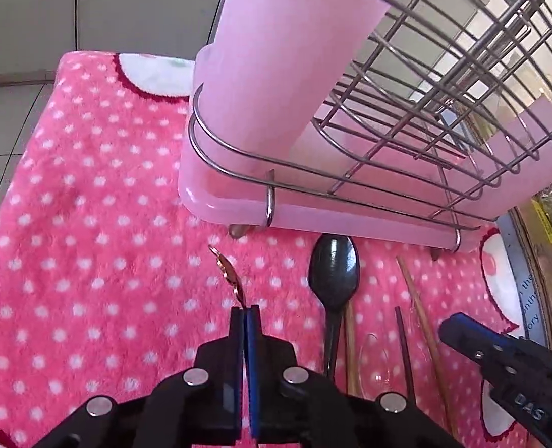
Which of these is closer to the viewer: the dark chopstick seen at <402, 339> or the surface at <300, 19>?
A) the surface at <300, 19> B) the dark chopstick seen at <402, 339>
A) the surface at <300, 19>
I need to know if the pink polka-dot towel seen at <98, 273> is closer than 64 millimeters to the camera.
A) No B) Yes
A) No
Depth ordering question: the wooden chopstick seen at <417, 301> in front of the pink cup seen at <298, 47> relative to the camera?
A) No B) Yes
A) No
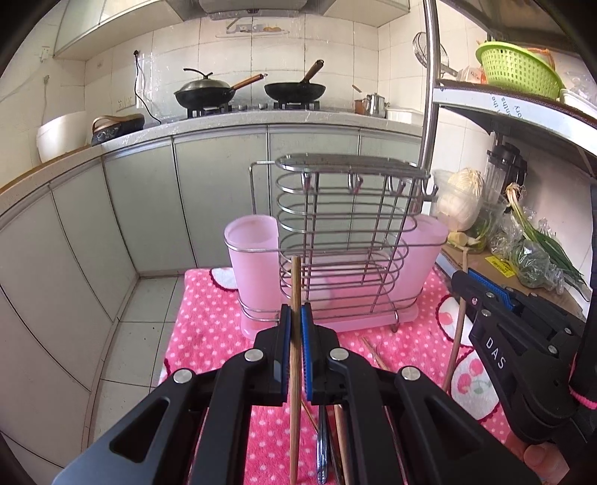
Which of these is closer to the viewer: the pink dotted towel seen at <209, 328> or the round pink cup seen at <251, 257>?
A) the pink dotted towel B) the round pink cup
B) the round pink cup
I need to know if the wider pink bin seen at <425, 242> is closer than 200 millimeters to the camera.
A) Yes B) No
B) No
Depth ordering question: the surface at <359, 108> in front of the surface at <206, 224> relative to the camera?
A) No B) Yes
A) No
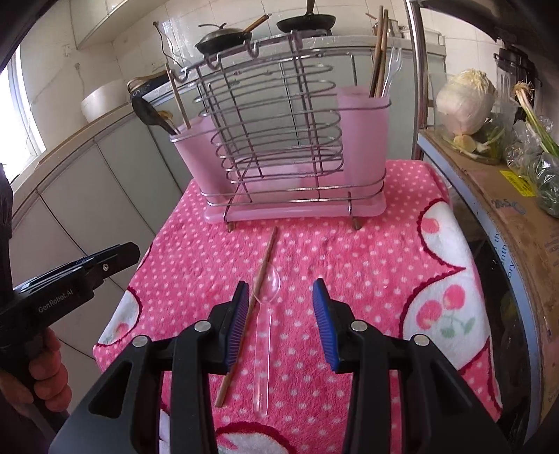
Which of these is closer to the viewer: the surface at <429, 77> or the surface at <441, 211>?
A) the surface at <429, 77> B) the surface at <441, 211>
B) the surface at <441, 211>
I need to know if the pink polka-dot cloth seen at <349, 265> is closer than 500 millimeters to the camera.
A) Yes B) No
A) Yes
Depth ordering question: the surface at <191, 256> in front of the single wooden chopstick seen at <260, 280> relative to the camera?
A) Yes B) No
B) No
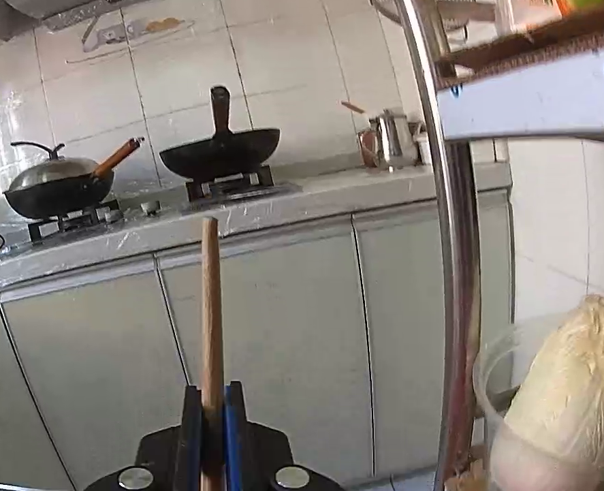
Which of these is closer to the viewer: the surface at <141, 81> or the surface at <3, 257>?
A) the surface at <3, 257> B) the surface at <141, 81>
A) the surface at <3, 257>
I need to know if the surface at <56, 226> is closer than 1600 millimeters to the camera.
A) Yes B) No
A) Yes
Depth ordering question: the surface at <395, 379> in front of the surface at <2, 198> relative to the camera?
A) Yes B) No
A) Yes
